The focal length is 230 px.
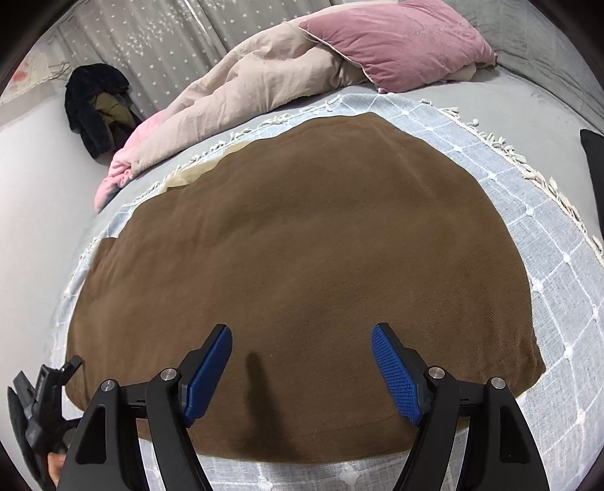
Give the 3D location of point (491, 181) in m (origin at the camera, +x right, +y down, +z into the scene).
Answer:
(0.237, -0.105, 0.208)

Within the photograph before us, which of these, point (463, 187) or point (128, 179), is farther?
point (128, 179)

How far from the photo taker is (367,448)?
0.092m

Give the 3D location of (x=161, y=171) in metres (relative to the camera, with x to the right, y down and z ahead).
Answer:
(-0.442, -0.293, 0.586)

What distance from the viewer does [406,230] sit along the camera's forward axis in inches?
5.84

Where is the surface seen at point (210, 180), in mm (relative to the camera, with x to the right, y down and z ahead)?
(-113, -104, 258)

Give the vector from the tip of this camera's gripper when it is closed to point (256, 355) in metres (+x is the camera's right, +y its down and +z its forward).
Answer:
(-0.029, 0.019, 0.004)

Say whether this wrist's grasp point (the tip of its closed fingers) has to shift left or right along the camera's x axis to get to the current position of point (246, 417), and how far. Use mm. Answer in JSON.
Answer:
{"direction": "left", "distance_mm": 35}

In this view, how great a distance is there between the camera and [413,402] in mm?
61

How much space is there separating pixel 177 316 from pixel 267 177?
0.149 meters

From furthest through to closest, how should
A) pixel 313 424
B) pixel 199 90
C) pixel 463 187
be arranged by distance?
pixel 199 90
pixel 463 187
pixel 313 424

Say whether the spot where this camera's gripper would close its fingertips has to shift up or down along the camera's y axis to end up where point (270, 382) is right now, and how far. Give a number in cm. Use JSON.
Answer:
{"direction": "down", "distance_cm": 3.2}

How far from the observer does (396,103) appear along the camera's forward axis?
35.6 centimetres

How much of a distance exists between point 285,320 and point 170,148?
30.43 inches

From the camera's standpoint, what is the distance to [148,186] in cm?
55.3

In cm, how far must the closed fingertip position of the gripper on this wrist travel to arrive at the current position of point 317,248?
5.9

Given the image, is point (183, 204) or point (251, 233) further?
point (183, 204)

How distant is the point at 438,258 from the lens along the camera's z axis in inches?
5.18

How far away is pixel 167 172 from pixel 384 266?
2.126 ft

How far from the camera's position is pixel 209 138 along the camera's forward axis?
1.914 feet

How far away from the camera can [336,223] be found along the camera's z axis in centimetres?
17.0

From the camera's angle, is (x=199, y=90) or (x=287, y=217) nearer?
(x=287, y=217)

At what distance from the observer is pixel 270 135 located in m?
0.427

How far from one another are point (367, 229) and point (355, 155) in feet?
0.286

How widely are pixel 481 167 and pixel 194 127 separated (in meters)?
0.743

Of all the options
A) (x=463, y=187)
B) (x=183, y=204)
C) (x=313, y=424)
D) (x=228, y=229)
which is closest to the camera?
(x=313, y=424)

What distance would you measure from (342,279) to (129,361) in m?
0.201
